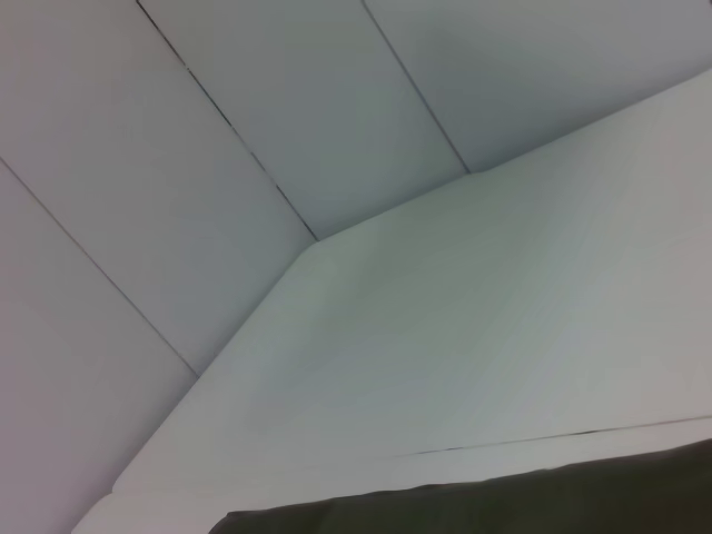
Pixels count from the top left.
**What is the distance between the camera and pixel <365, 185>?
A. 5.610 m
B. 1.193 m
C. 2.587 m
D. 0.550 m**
B

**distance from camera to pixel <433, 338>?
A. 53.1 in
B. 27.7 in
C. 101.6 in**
B

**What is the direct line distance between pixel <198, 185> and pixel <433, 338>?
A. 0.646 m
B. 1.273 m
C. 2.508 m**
A

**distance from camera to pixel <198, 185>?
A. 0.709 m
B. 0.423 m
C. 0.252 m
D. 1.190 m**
D

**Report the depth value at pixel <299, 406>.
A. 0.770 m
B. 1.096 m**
A

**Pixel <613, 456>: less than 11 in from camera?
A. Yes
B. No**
B

